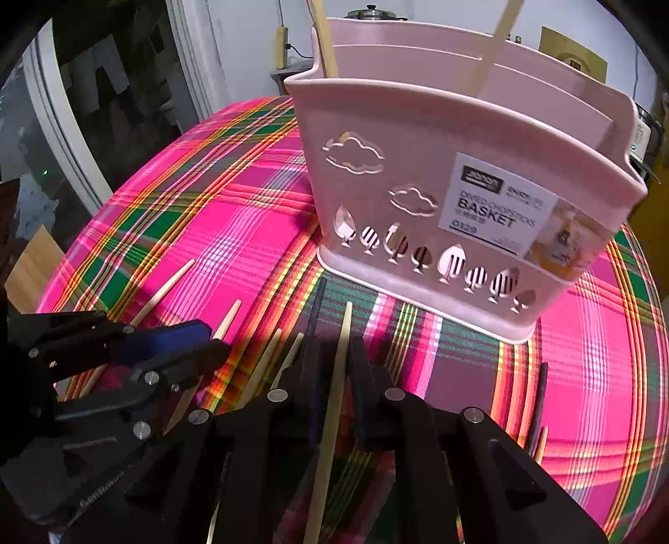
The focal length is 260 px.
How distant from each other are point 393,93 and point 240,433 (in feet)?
0.358

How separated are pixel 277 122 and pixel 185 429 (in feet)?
1.286

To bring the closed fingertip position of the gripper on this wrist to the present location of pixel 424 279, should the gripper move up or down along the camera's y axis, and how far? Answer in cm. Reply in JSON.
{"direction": "up", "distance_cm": 3.7}

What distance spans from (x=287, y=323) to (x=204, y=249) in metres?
0.098

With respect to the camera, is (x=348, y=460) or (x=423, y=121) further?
(x=348, y=460)

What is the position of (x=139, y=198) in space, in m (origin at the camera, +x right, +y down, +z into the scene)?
(-0.258, -0.110, 0.259)

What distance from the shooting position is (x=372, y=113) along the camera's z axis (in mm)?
71

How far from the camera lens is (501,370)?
0.355ft

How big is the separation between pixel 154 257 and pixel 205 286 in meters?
0.076

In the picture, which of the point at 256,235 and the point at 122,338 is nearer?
the point at 122,338

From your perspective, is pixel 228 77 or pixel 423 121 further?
pixel 228 77

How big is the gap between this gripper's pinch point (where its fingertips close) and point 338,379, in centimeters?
1.9

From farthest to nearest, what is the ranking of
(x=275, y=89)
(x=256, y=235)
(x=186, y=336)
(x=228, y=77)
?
(x=275, y=89) > (x=228, y=77) > (x=256, y=235) > (x=186, y=336)

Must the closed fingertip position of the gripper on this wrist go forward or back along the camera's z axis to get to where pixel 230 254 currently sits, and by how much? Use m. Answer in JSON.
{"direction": "forward", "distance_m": 0.044}

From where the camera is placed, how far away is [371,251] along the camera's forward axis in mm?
131

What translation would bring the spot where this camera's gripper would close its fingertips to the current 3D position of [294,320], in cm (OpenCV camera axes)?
(-2.2, -1.5, 1.0)

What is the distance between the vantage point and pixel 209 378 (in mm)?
123

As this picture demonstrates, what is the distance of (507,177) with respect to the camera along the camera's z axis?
0.206 feet

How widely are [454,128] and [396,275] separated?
0.280 feet

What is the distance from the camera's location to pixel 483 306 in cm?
11.5

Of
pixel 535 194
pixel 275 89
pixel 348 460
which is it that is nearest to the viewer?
pixel 535 194

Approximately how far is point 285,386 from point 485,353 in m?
0.102

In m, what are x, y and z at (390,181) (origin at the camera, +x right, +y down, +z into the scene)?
(0.022, -0.038, 0.092)

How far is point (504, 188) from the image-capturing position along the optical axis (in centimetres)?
6.6

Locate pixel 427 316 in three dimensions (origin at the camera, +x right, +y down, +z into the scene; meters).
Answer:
(0.051, 0.019, 0.133)

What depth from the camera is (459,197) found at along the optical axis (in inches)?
3.13

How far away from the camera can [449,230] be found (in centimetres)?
9.4
